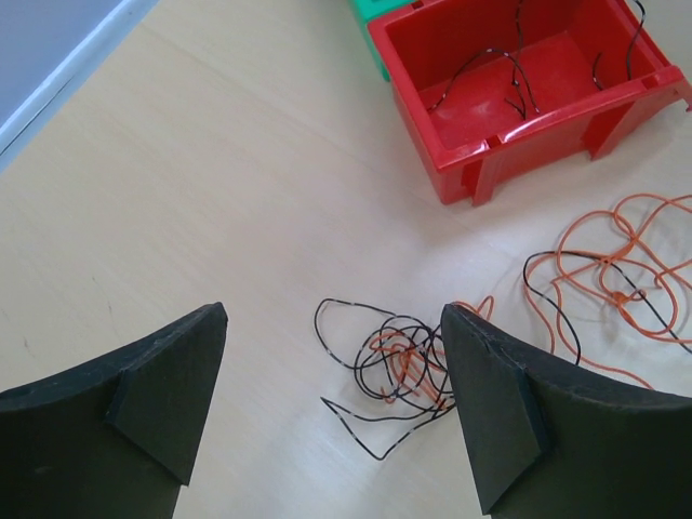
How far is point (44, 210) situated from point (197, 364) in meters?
0.356

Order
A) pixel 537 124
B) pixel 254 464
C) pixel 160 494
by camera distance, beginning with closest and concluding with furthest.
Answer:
pixel 160 494 → pixel 537 124 → pixel 254 464

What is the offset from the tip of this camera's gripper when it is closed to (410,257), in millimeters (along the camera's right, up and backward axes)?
(50, 22, -158)

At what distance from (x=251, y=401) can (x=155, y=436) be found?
0.212 m

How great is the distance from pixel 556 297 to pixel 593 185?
0.087 m

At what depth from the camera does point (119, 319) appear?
1.106ft

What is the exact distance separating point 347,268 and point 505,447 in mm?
227

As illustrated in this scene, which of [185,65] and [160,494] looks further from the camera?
[185,65]

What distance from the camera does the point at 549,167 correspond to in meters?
0.306

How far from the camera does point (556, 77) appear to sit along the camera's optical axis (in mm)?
320

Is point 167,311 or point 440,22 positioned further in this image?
point 167,311

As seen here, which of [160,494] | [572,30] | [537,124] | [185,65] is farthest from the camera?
[185,65]

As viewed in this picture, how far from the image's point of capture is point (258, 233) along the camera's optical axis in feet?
1.099

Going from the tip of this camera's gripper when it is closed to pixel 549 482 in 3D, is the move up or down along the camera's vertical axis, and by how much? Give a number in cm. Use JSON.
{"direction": "down", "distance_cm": 2.2}

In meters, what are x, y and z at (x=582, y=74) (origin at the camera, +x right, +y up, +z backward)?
(0.176, 0.145, -0.316)

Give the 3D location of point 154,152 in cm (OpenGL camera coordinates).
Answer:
(-17.4, 10.1, -37.6)

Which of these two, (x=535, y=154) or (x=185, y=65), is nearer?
(x=535, y=154)

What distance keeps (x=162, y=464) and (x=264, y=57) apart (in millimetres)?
369

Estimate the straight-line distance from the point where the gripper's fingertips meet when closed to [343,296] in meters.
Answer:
0.159

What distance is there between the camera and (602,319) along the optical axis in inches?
10.71

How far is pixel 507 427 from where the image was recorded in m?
0.092

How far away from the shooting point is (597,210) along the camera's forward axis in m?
0.292

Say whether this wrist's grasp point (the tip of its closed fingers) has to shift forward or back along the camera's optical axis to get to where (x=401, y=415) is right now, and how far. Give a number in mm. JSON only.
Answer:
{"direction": "forward", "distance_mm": 129}

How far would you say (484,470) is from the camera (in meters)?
0.107

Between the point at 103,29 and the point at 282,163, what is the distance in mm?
274

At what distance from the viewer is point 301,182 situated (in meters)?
0.340

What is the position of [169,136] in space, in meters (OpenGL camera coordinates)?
(-0.161, 0.116, -0.378)
